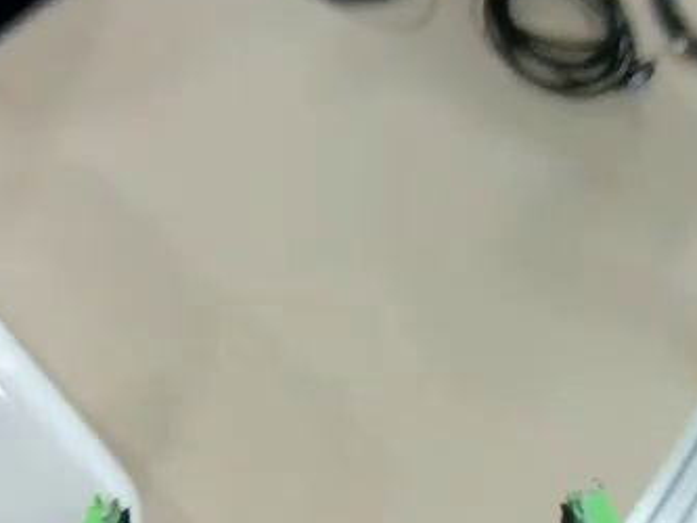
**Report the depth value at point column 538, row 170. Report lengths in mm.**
584 mm

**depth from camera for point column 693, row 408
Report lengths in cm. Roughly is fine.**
53 cm

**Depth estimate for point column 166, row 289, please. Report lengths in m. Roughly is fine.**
0.50 m

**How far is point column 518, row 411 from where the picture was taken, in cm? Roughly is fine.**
50 cm

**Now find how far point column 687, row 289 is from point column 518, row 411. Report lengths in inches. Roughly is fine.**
7 in

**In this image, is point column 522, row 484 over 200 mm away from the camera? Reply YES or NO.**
YES

